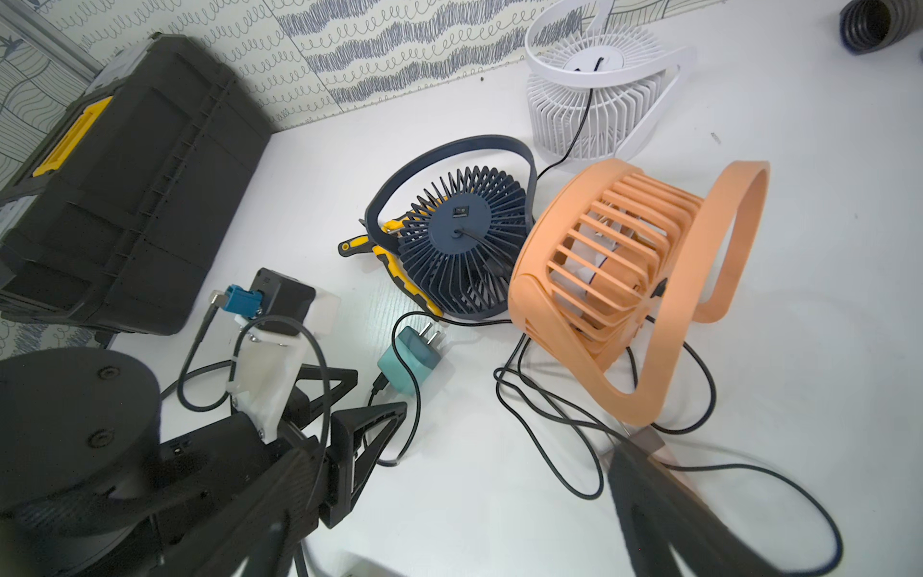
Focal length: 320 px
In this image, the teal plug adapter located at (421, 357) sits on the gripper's left.
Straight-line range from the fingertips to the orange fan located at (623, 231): fifteen centimetres.
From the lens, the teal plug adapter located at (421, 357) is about thirty centimetres away.
